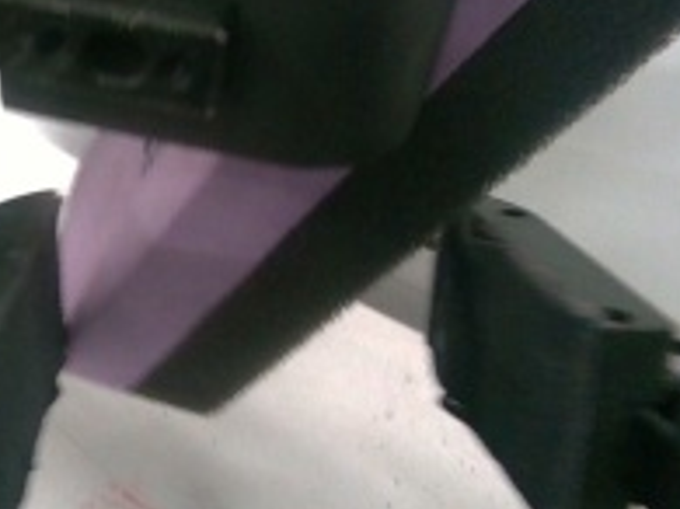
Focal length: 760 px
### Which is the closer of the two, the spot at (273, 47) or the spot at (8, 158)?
the spot at (273, 47)

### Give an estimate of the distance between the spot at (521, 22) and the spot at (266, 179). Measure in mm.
approx. 32 mm

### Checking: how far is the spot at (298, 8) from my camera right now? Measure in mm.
approx. 66 mm

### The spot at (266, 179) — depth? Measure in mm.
approx. 90 mm

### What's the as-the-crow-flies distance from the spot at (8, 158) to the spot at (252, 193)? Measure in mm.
approx. 248 mm

